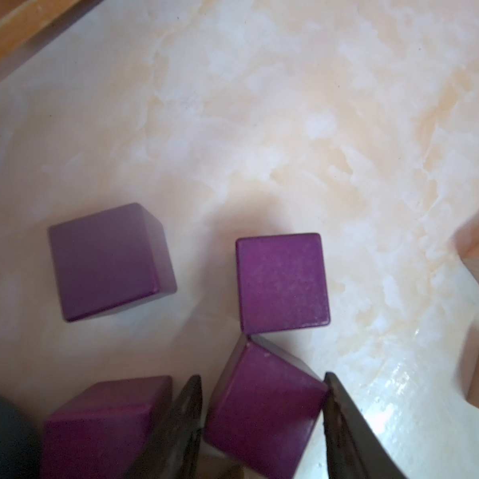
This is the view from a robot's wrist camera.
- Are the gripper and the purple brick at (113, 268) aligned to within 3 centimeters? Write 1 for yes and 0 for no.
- 0
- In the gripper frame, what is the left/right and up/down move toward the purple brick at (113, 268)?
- left by 4.6 centimeters; up by 4.1 centimeters
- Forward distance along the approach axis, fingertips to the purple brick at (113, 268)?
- 0.8 centimeters
